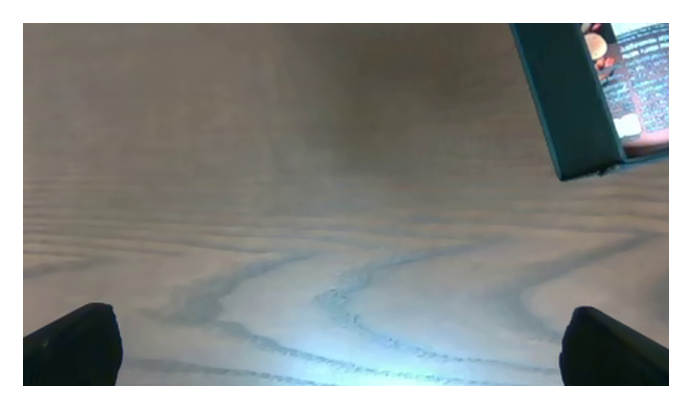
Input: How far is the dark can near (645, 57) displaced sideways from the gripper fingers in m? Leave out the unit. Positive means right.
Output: 0.161
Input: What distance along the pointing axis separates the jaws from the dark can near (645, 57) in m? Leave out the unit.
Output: 0.176
